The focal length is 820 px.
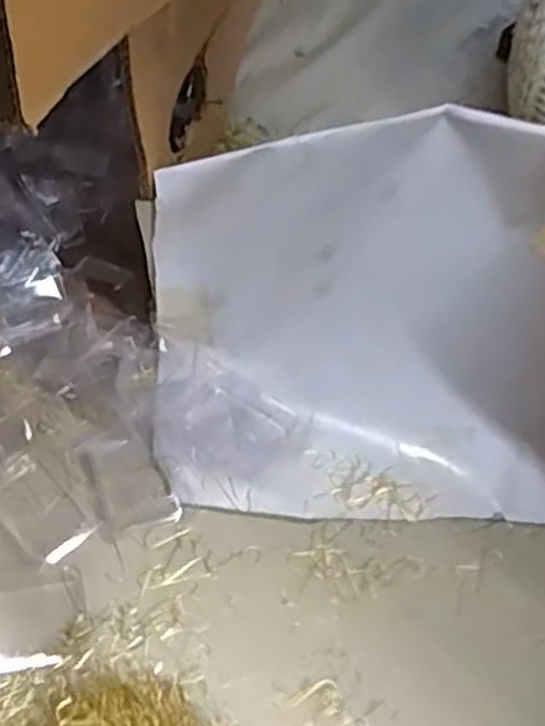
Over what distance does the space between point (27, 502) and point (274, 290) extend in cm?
24.8

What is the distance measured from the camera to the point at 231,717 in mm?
540

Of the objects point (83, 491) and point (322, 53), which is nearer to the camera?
point (83, 491)

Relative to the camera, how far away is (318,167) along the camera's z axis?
1.848ft

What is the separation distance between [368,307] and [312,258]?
60 millimetres

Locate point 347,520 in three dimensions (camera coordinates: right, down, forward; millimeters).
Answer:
(53, 120, 632)

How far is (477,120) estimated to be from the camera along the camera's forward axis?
21.84 inches

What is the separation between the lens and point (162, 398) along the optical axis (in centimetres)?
63.7

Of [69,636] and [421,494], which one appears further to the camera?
[421,494]

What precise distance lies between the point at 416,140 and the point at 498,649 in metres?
0.358

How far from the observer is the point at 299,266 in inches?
24.53

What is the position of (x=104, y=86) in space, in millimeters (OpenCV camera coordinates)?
(-126, -205, 603)

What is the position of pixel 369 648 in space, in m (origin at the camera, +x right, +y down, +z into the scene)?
(0.065, 0.202, 0.589)

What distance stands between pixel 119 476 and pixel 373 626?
215mm

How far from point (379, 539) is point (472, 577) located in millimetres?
72

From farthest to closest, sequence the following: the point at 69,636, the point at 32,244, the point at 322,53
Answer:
1. the point at 322,53
2. the point at 32,244
3. the point at 69,636

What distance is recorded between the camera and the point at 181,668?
55.5 cm

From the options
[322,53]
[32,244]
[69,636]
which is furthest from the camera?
[322,53]

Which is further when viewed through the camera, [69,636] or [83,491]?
[83,491]

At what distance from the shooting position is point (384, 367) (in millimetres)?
660

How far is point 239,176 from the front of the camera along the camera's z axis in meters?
0.548

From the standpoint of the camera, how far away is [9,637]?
0.541m

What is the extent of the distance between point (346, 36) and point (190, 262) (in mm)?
424
